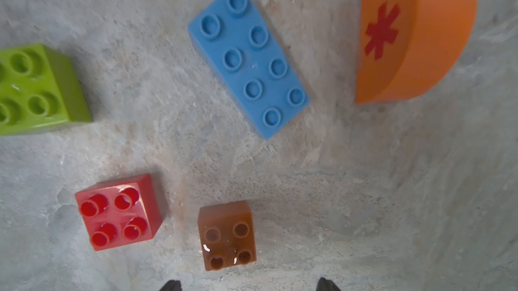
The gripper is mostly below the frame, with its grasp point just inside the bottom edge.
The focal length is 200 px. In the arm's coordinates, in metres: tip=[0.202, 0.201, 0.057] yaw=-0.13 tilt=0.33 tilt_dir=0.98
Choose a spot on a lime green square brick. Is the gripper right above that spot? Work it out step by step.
Lime green square brick: at (26, 83)
Going straight down, the gripper lands at: (243, 259)
Gap right in the picture ≈ -0.099 m
Gap up in the picture ≈ 0.088 m
Picture right, in the arm's axes = (cos(yaw), sin(yaw)) = (cos(-0.13), sin(-0.13)) = (0.992, -0.130)
Picture up, in the arm's axes = (-sin(yaw), cos(yaw)) = (0.130, 0.992)
Move = gap right × picture right + gap up × picture up = -0.099 × (0.992, -0.130) + 0.088 × (0.130, 0.992) = (-0.087, 0.100) m
New position = tip + move = (0.202, 0.201) + (-0.087, 0.100) = (0.115, 0.301) m
Length of the move = √((-0.087)² + 0.100²) = 0.133 m
Lined up (within 0.02 m)? 0.133 ≥ 0.02, so no
